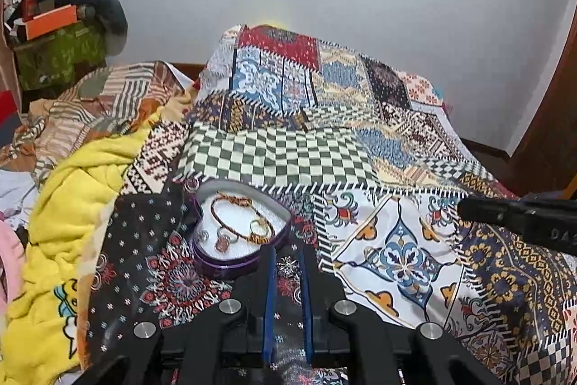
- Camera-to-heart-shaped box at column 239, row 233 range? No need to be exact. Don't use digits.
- two hundred fifty-three millimetres
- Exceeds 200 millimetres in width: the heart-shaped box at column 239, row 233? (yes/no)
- no
